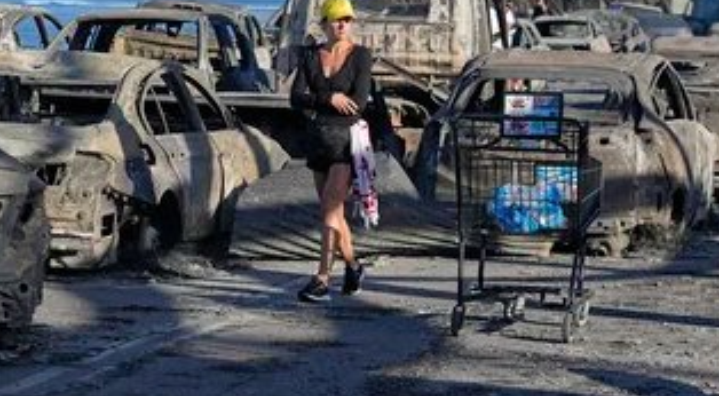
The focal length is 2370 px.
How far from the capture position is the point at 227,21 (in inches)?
990

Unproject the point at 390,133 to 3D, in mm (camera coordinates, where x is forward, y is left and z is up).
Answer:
(17990, -235, 487)

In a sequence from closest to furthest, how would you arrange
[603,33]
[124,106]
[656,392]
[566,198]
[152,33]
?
1. [656,392]
2. [566,198]
3. [124,106]
4. [152,33]
5. [603,33]

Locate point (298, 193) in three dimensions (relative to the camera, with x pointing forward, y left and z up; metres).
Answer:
(15.78, 0.40, 0.03)

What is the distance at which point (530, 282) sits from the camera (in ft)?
48.9

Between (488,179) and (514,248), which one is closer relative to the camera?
(488,179)

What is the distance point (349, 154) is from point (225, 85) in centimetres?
993

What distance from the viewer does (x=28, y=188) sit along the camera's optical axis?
11318 millimetres

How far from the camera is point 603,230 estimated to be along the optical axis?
1638cm

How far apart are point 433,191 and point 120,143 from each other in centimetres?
264

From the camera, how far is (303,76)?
14.0 meters

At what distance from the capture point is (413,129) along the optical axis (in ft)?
62.1

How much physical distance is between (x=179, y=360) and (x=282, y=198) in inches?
174

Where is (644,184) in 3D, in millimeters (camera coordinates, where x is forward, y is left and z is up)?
(16546, -1982, 96)

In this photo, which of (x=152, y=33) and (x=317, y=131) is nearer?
(x=317, y=131)

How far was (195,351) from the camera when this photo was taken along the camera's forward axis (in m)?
11.7

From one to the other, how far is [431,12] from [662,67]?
189 inches

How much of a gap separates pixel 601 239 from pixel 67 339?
547 cm

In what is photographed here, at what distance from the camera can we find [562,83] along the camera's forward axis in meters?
18.4

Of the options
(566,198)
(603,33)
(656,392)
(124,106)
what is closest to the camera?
(656,392)

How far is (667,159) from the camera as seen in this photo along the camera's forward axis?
16.8 metres

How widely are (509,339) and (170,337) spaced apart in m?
1.76
